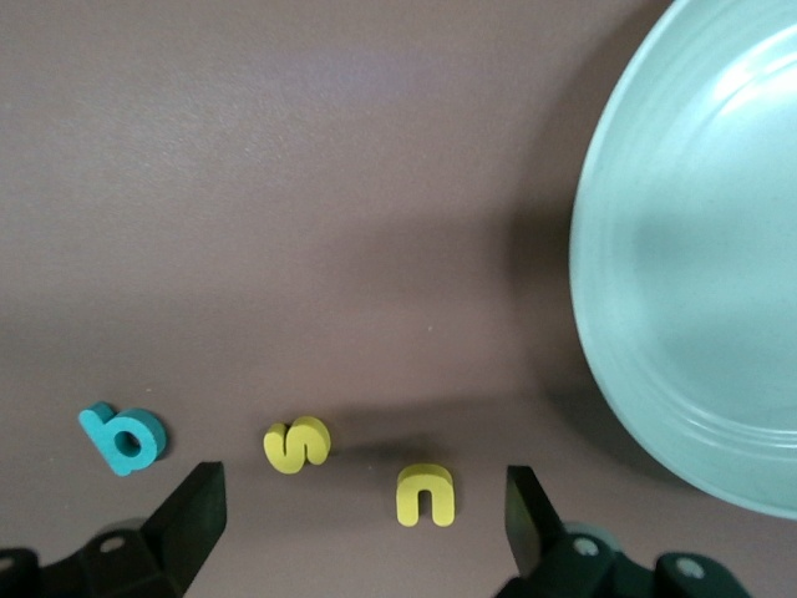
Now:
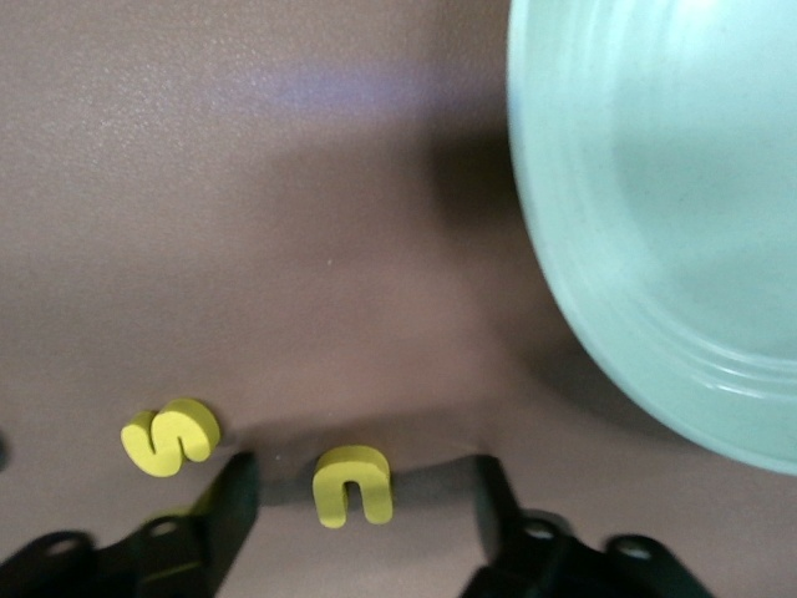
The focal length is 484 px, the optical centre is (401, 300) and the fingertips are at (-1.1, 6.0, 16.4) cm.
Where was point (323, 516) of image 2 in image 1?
[400, 516]
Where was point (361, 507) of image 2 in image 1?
[430, 512]
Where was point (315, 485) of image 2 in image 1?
[398, 491]
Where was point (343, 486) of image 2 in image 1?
[418, 494]
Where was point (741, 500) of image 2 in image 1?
[723, 533]
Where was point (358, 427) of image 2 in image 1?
[433, 449]
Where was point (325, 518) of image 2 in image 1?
[402, 518]
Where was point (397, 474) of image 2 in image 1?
[459, 488]
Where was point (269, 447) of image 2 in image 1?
[365, 460]
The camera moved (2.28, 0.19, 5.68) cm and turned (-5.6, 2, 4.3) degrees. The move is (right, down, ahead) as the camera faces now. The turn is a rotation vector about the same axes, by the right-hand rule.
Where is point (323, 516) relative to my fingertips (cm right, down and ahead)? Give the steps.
Same point in image 1: (400, 516)
Lens distortion: small
Without the rotation = (400, 516) rotated by (5.6, -2, -4.3) degrees = (397, 462)
Parallax in x = 397 - 323 = 74 px
Pixels from centre = 397 - 401 = -4 px
Depth = (focal length * move right - pixels from centre * move ahead) / parallax = (484 * 2.28 - (-4) * 5.68) / 74 = (1103.52 - (-22.72)) / 74 = 1126.24 / 74 = 15.2 cm
Right of the camera = (x - centre x) * depth / focal length = (323 - 401) * 15.2 / 484 = -2.4 cm
Down from the camera = (y - centre y) * depth / focal length = (516 - 300) * 15.2 / 484 = 6.8 cm
From the fingertips = (right, down, depth) - fingertips = (-2.4, 6.8, 15.2) - (-1.1, 6.0, 16.4) = (-1.3, 0.8, -1.2) cm
Between the fingers? yes
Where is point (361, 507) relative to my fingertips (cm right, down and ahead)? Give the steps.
Same point in image 1: (430, 512)
Lens distortion: small
Without the rotation = (430, 512) rotated by (5.6, -2, -4.3) degrees = (426, 455)
Parallax in x = 426 - 361 = 65 px
Pixels from centre = 426 - 401 = 25 px
Depth = (focal length * move right - pixels from centre * move ahead) / parallax = (484 * 2.28 - 25 * 5.68) / 65 = (1103.52 - 142) / 65 = 961.52 / 65 = 14.8 cm
Right of the camera = (x - centre x) * depth / focal length = (361 - 401) * 14.8 / 484 = -1.2 cm
Down from the camera = (y - centre y) * depth / focal length = (507 - 300) * 14.8 / 484 = 6.3 cm
From the fingertips = (right, down, depth) - fingertips = (-1.2, 6.3, 14.8) - (-1.1, 6.0, 16.4) = (-0.1, 0.3, -1.6) cm
Between the fingers? yes
